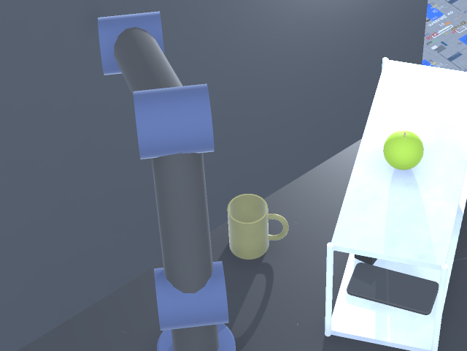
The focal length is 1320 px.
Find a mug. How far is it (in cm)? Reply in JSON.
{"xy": [251, 226], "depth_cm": 233.0}
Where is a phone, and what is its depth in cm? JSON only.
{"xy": [392, 288], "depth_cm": 231.3}
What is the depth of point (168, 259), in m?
2.057
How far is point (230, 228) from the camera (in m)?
2.364
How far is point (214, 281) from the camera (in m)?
2.084
